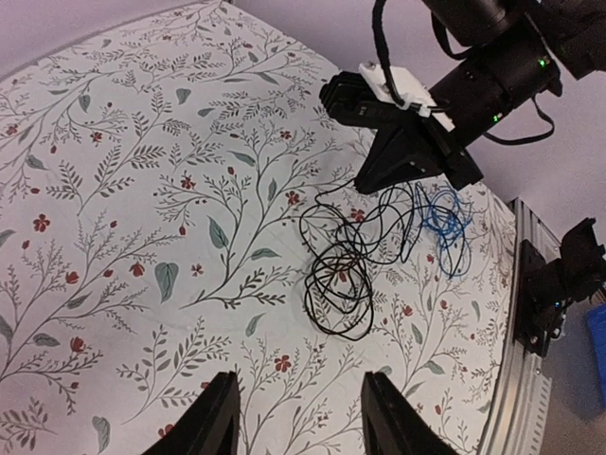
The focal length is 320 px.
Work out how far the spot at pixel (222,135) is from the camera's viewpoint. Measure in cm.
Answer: 33.7 cm
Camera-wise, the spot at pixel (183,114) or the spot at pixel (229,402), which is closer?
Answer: the spot at pixel (229,402)
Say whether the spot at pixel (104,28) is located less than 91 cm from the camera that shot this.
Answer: yes
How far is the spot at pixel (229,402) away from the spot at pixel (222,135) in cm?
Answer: 30.2 cm
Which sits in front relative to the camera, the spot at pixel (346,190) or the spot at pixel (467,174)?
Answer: the spot at pixel (467,174)
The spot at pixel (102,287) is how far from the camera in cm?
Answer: 21.5 cm
